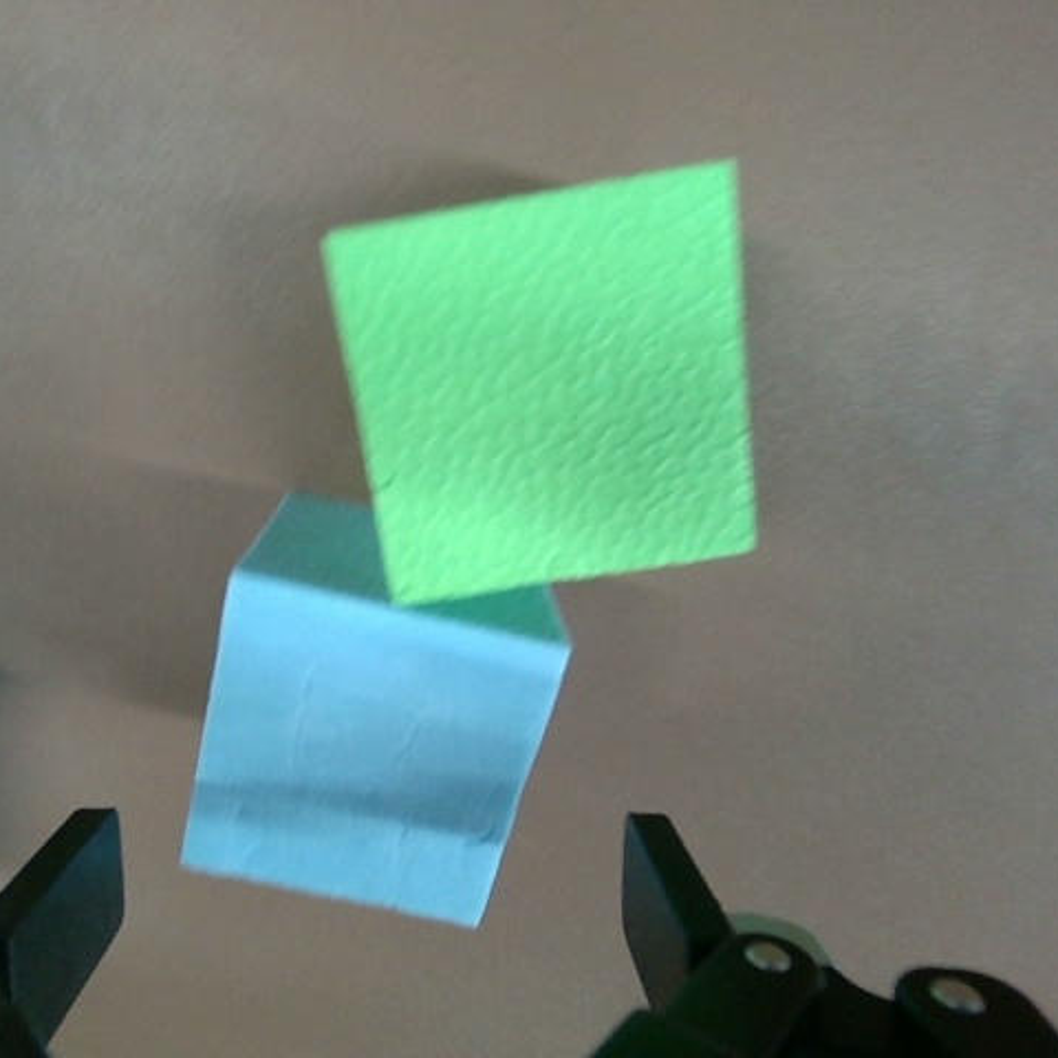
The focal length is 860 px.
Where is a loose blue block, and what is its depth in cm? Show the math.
Position in the image: (378, 739)
Opposite edges: (213, 675), (541, 743)
Size in pixels = √((541 - 213)² + (743 - 675)²) = 335 px
Physical size ≈ 5.9 cm
Distance from the camera = focal length · physical size / size in pixels = 860 · 5.9 / 335 = 15.1 cm
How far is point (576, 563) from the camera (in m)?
0.14
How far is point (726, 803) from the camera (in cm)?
22.3
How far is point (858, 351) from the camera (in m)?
0.19
